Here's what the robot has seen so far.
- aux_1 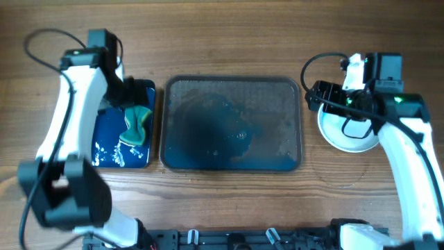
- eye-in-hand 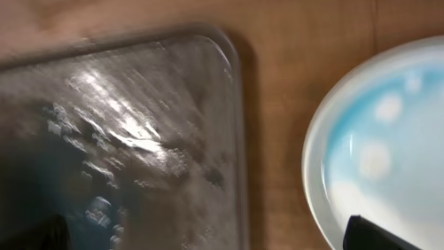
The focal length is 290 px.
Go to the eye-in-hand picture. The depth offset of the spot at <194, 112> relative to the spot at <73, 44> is -1.7 in.
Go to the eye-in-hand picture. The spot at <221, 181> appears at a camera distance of 10.6 in.
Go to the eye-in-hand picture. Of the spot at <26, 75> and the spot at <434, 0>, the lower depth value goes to the spot at <434, 0>.
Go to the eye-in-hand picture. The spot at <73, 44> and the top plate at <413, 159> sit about 13.9 in from each other.
